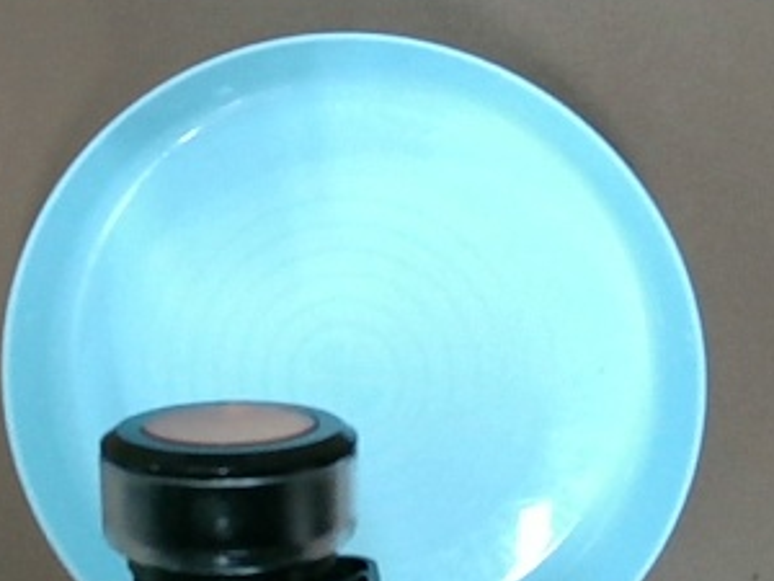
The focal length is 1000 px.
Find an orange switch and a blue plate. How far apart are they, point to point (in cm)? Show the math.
Orange switch: pixel (230, 481), depth ≈ 12.8 cm
Blue plate: pixel (359, 331), depth ≈ 27.7 cm
Gap in the image plane ≈ 2.9 cm
Depth gap = 27.7 − 12.8 = 14.9 cm
Distance = √(gap in the image plane² + depth gap²) = √(2.9² + 14.9²) = 15.2 cm
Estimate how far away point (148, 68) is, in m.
0.28
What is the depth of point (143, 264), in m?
0.28
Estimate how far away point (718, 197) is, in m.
0.26
